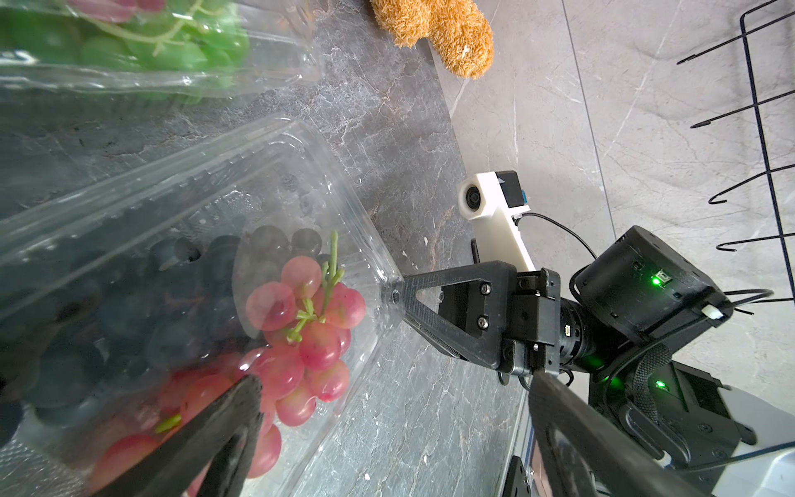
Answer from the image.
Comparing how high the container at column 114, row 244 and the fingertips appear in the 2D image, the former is higher.
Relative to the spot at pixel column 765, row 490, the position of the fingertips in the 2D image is higher.
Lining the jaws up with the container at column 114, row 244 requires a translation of 12.8 centimeters to the left and 2.9 centimeters up.
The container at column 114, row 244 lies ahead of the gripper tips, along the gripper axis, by 4.9 centimeters.
